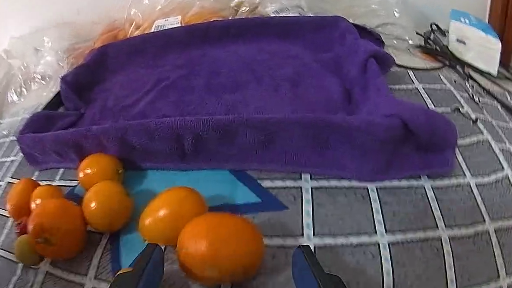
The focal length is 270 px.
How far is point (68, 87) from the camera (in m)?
0.26
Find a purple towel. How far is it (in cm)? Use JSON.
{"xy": [290, 93], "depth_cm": 21.2}
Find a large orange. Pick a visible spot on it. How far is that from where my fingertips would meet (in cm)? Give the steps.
Where the fingertips would meet: pixel (229, 255), depth ≈ 12.9 cm
Large orange: pixel (218, 247), depth ≈ 11.1 cm
Ahead = object depth − fingertip depth = 11.1 − 12.9 = -1.8 cm
Right of the fingertips ≈ -0.5 cm
Down from the fingertips ≈ -0.9 cm
Total distance = √(ahead² + right² + down²) = √((-1.8)² + (-0.5)² + (-0.9)²) = 2.1 cm
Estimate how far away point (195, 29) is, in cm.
29.2
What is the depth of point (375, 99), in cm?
15.9
